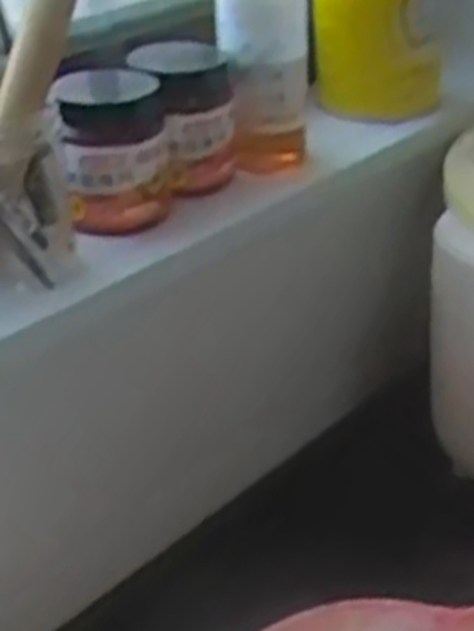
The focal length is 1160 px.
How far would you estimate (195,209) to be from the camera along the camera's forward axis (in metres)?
0.81

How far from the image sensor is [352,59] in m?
0.93

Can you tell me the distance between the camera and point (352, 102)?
94.9 centimetres

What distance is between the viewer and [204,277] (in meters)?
0.84

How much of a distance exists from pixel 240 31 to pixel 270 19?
0.02m

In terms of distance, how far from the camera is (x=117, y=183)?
70.5 cm

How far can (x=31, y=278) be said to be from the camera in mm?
660

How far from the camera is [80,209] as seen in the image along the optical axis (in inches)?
28.34

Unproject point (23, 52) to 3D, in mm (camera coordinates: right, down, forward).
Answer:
(-112, -138, 639)

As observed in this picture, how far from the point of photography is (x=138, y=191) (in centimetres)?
71.0

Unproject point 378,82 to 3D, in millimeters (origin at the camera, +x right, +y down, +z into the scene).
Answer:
(112, -184, 925)

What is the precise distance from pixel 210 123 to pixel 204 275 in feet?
0.40

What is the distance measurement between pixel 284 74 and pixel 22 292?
25.4 cm

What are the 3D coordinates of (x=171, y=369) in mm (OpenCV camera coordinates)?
(-49, 40, 873)

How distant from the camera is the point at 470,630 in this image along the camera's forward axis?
636 millimetres

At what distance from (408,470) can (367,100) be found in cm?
30.3
